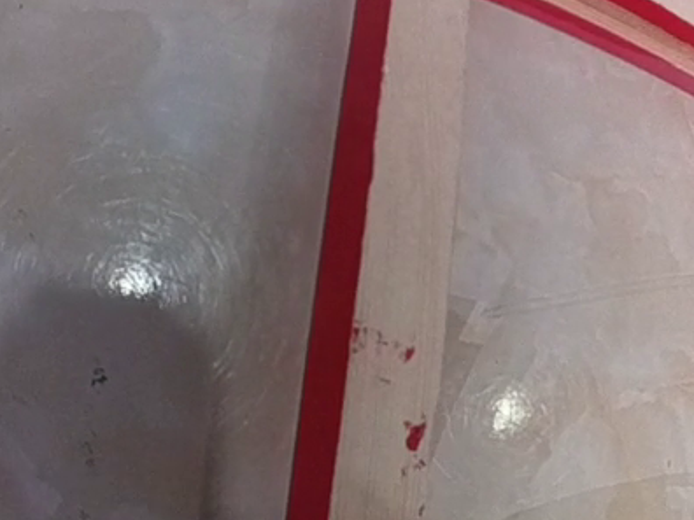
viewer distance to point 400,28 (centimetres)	10
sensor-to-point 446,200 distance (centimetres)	10
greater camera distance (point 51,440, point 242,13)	point 242,13
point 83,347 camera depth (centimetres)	9
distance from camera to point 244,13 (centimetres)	11
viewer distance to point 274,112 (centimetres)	11
